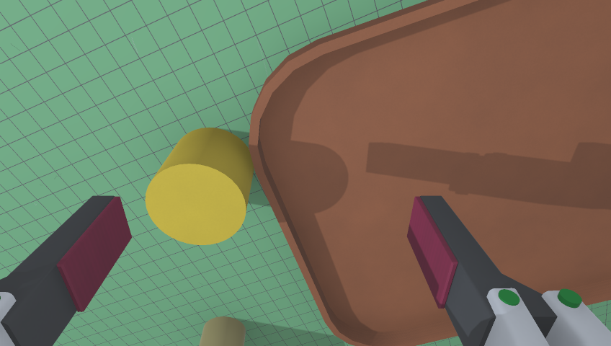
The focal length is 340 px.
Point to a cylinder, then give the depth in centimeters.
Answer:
[202,187], 17.2 centimeters

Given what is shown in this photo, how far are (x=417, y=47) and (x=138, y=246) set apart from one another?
0.23 metres

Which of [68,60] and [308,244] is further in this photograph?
[308,244]

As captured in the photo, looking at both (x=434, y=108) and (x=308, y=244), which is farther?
(x=308, y=244)

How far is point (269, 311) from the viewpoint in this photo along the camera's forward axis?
0.29 m

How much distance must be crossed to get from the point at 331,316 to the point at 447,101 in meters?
0.19

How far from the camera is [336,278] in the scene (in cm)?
26.9

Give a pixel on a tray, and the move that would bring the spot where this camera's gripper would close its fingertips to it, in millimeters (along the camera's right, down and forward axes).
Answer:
[452, 133], offset (105, -41, 82)

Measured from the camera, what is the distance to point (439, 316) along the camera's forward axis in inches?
11.68

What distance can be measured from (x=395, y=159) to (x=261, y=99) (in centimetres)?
9.5

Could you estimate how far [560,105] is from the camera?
206 millimetres

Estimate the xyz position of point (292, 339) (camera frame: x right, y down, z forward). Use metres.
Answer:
(-0.012, 0.151, 0.309)

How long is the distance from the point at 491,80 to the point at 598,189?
0.12 metres

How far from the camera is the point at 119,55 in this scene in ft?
0.60

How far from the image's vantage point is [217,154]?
18.0 cm

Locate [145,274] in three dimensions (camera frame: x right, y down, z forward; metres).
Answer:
(-0.124, 0.078, 0.263)

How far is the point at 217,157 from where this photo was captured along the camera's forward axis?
177mm

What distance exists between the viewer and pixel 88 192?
225mm
